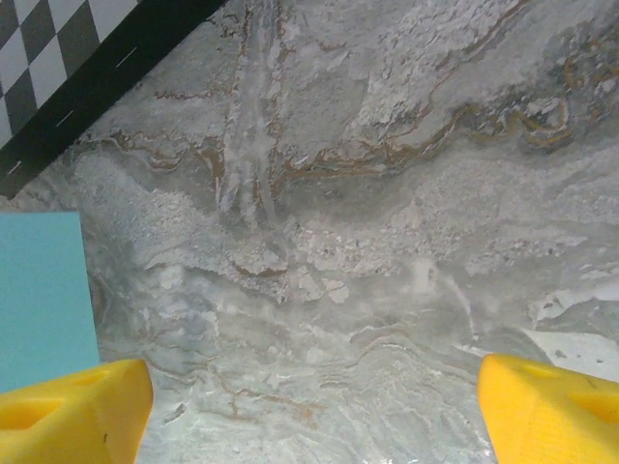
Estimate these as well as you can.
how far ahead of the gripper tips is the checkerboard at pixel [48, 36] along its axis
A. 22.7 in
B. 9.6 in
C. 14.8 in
B.

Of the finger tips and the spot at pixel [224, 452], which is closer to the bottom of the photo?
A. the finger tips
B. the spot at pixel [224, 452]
B.

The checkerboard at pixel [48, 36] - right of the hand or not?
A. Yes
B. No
B.

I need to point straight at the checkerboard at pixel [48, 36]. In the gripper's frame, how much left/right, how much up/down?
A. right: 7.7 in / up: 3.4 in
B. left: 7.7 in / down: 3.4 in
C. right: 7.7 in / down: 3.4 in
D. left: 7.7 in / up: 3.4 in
D.

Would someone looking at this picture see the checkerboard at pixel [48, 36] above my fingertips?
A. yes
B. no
A.

